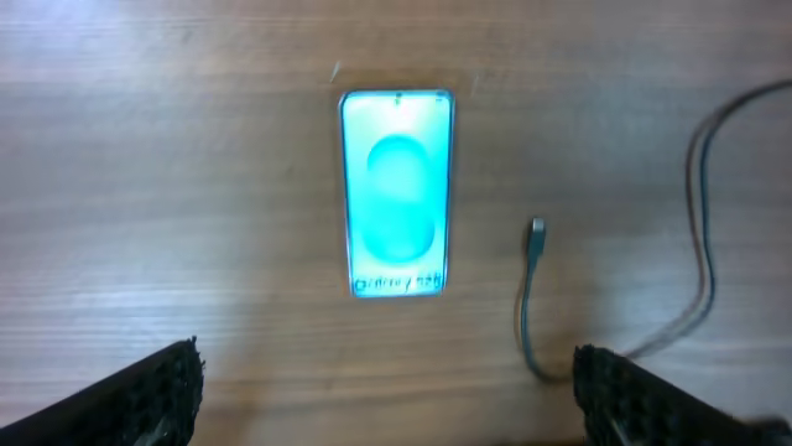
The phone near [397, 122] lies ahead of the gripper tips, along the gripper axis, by 7.2 in.
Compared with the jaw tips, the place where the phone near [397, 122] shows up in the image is higher.
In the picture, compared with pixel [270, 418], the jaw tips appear higher.
